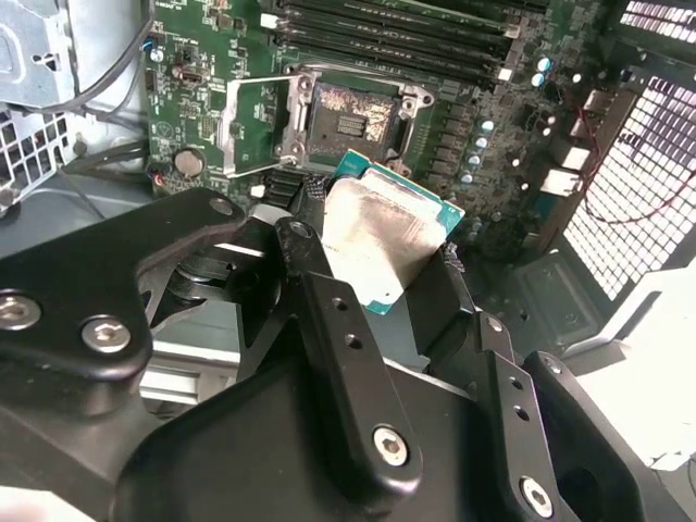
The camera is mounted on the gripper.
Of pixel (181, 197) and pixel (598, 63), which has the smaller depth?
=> Pixel (181, 197).
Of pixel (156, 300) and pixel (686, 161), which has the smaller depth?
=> Pixel (156, 300).
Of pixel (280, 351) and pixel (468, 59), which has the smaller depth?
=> Pixel (280, 351).
